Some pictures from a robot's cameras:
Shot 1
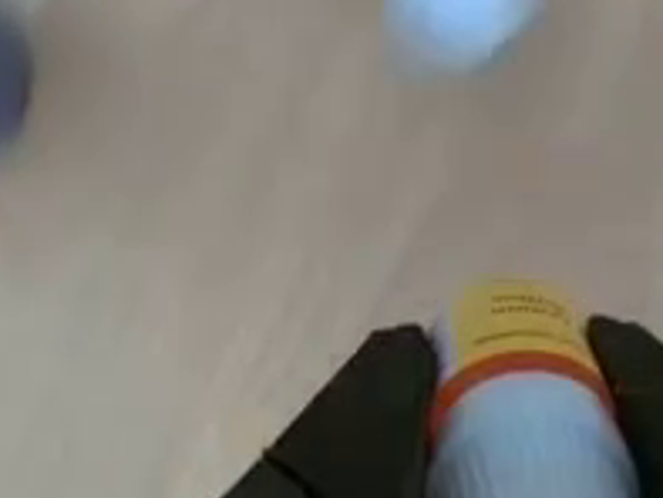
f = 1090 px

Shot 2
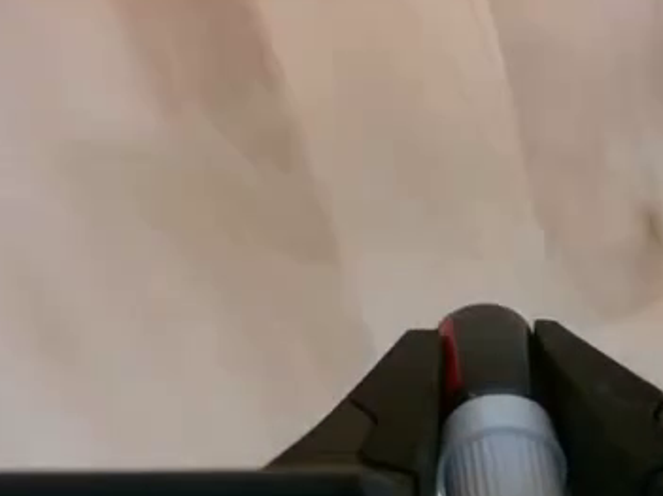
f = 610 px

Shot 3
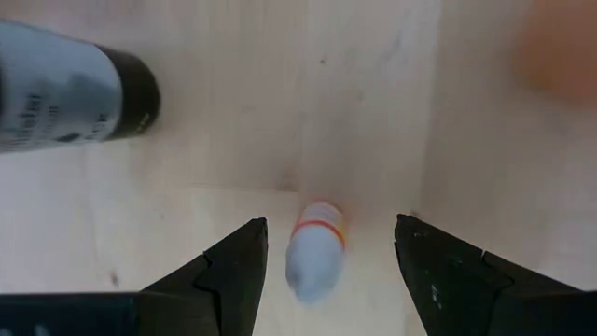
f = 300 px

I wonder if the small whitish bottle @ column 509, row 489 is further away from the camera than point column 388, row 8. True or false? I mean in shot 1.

false

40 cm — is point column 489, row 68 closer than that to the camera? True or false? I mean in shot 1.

true

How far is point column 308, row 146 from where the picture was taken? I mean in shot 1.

Close to 17.9 cm.

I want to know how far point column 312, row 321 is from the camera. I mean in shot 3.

It's about 13.4 cm away.

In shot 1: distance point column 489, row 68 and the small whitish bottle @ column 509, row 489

That's roughly 11.0 cm.

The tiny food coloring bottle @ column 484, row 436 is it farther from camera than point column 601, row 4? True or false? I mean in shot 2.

false

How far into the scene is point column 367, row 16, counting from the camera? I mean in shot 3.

Looks like 10.7 cm.

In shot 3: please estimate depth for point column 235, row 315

Maybe 7.1 cm.

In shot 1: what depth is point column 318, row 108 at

Roughly 17.8 cm from the viewpoint.

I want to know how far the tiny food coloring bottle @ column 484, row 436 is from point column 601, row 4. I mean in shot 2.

That's roughly 9.9 cm.

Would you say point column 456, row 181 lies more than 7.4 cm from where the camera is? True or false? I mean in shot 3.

true

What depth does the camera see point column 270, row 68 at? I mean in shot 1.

Its depth is about 17.7 cm.

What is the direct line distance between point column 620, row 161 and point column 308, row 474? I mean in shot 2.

About 12.4 cm apart.

